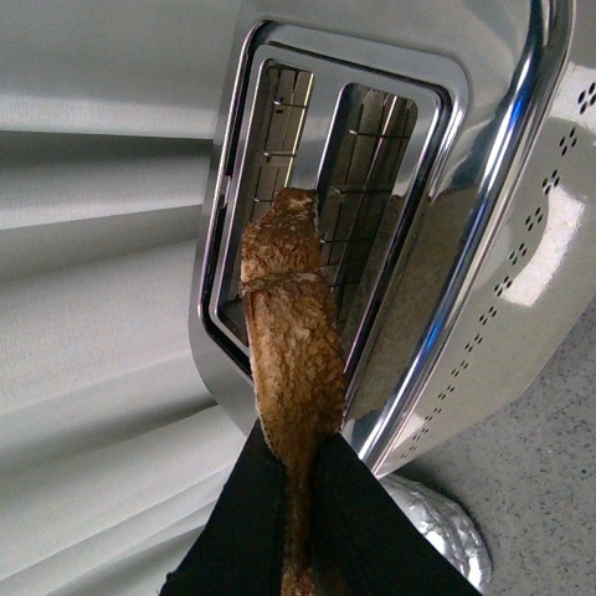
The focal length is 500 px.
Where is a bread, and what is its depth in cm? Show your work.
Pixel: (288, 304)
Edges: (256, 397), (346, 386)
Apparent size = √((346 − 256)² + (397 − 386)²) = 91 px
Actual size ≈ 1.6 cm
Distance = focal length × actual size / apparent size = 500 × 1.6 / 91 = 8.8 cm
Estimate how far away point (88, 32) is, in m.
0.275
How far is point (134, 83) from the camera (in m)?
0.289
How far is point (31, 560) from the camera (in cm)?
40.4
